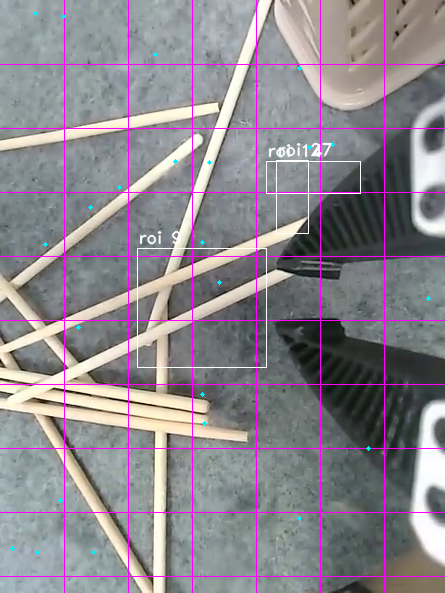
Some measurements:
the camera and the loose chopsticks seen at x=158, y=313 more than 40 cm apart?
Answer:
no
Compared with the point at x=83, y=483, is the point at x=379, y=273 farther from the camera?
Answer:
no
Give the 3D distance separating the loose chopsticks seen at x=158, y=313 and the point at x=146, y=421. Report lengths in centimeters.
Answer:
5 cm
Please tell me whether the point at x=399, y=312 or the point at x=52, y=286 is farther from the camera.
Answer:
the point at x=52, y=286
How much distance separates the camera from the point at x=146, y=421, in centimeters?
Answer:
21 cm
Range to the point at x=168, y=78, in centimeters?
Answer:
21 cm
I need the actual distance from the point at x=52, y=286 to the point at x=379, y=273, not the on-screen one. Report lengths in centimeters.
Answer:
17 cm
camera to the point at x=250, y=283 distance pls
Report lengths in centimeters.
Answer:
19 cm
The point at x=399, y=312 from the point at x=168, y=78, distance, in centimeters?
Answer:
16 cm
